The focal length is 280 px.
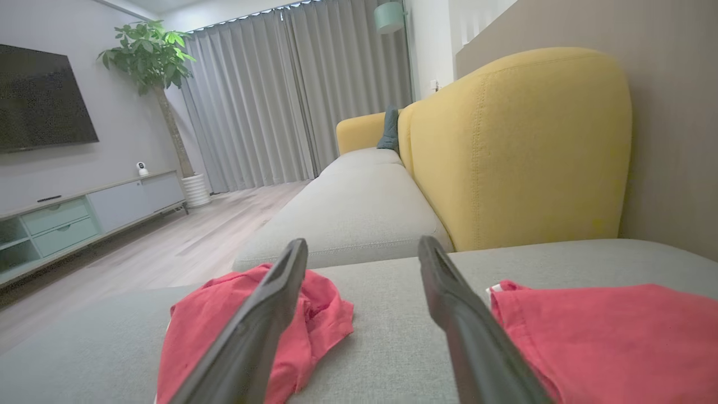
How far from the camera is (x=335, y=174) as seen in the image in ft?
4.936

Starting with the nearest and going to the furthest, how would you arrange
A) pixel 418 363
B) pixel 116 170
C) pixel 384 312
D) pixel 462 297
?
pixel 462 297, pixel 418 363, pixel 384 312, pixel 116 170

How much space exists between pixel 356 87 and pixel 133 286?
3128 mm

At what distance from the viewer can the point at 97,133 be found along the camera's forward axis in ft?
7.866

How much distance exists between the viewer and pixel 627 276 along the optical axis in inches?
12.77

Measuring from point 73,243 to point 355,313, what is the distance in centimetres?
250.3

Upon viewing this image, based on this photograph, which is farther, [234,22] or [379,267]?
[234,22]

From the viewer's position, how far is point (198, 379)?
0.180 feet

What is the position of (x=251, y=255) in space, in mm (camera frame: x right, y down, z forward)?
(-270, 77, 688)

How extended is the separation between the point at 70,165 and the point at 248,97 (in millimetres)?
2059

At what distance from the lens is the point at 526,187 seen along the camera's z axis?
0.510m

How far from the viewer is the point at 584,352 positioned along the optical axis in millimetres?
195

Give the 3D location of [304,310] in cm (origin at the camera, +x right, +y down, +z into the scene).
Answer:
(-5.5, 8.6, 27.9)

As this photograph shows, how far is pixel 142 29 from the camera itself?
2.639m

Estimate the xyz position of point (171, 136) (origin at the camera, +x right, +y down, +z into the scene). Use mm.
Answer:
(-2166, -1012, 3137)

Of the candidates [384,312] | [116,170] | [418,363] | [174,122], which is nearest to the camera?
[418,363]

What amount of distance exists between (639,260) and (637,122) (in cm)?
29.4

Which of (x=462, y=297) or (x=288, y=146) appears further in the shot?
(x=288, y=146)

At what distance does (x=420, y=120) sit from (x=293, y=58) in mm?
3026

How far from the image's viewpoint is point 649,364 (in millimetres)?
178

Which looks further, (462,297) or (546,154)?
(546,154)

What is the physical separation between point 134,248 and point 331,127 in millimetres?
2538

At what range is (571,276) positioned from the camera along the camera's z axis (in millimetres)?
339
